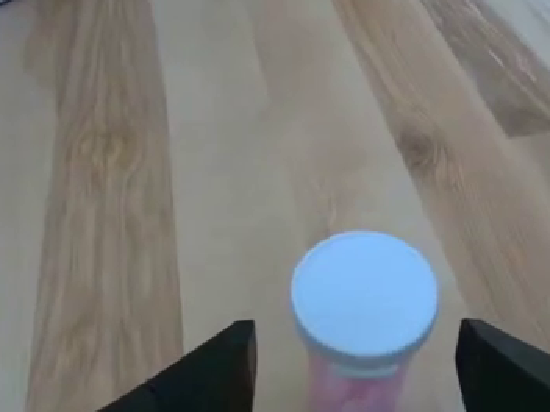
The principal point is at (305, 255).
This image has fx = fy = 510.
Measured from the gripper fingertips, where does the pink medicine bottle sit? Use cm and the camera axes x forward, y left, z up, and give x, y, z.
-1.6, 0.1, 1.4
